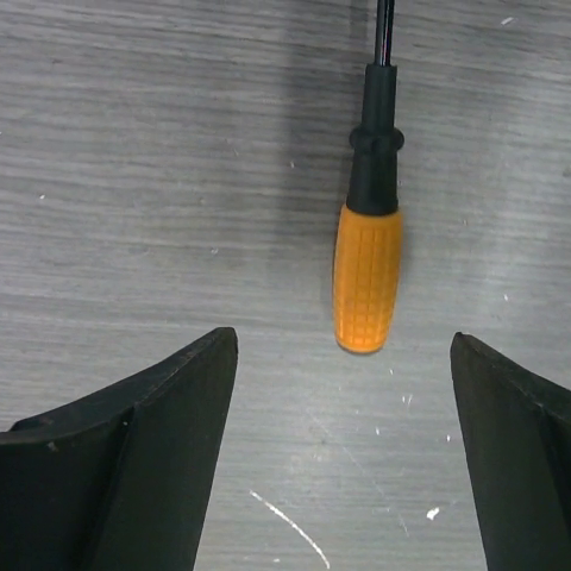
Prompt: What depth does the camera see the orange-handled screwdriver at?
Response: 147 mm

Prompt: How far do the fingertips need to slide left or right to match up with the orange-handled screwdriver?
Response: right: 8 mm

